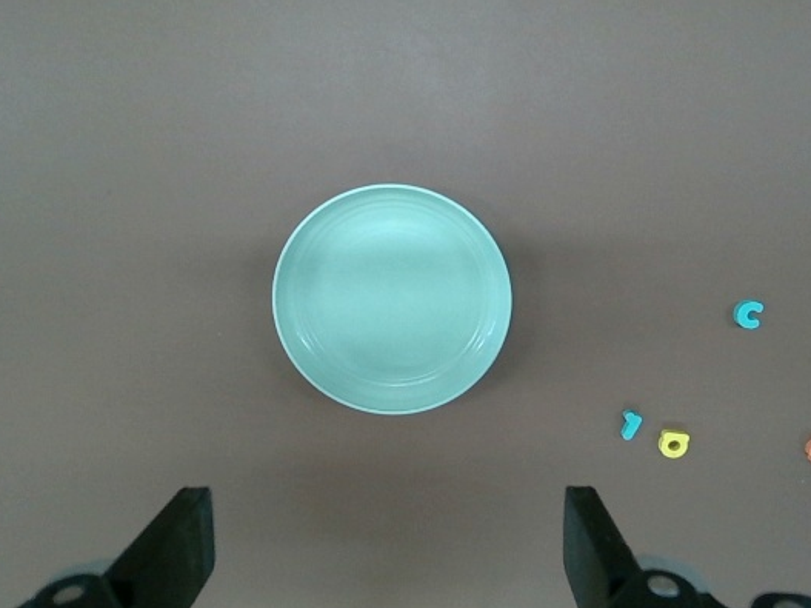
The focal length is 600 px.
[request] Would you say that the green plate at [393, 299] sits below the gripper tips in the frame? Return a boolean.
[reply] False.
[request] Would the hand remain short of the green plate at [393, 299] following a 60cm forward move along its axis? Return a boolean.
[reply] false
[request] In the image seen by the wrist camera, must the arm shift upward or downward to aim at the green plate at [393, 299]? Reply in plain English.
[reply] Move the hand up.
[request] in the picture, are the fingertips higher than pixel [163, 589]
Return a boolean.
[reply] True.
